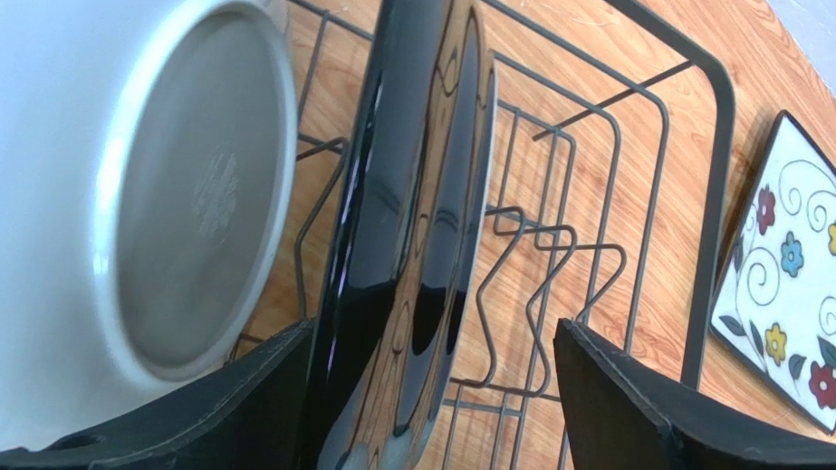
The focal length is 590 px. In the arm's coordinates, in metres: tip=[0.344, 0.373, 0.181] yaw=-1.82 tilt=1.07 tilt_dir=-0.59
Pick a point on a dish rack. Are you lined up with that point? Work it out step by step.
Dish rack: pixel (557, 127)
Spot straight below the gripper: (276, 327)
Error right in the image ~ 0.167 m
Error up in the image ~ 0.123 m
Image right, in the arm's axes = (cos(yaw), sin(yaw)) = (cos(-1.82), sin(-1.82)) = (-0.247, -0.969)
Image up, in the arm's axes = (-sin(yaw), cos(yaw)) = (0.969, -0.247)
Move = error right * image right + error up * image up = 0.167 * (-0.247, -0.969) + 0.123 * (0.969, -0.247) = (0.078, -0.192) m
Target = tip + move = (0.344, 0.373) + (0.078, -0.192) = (0.422, 0.181) m
Distance to move = sqrt(0.078**2 + (-0.192)**2) = 0.207 m
Lined up (within 0.02 m)? 0.207 >= 0.02, so no
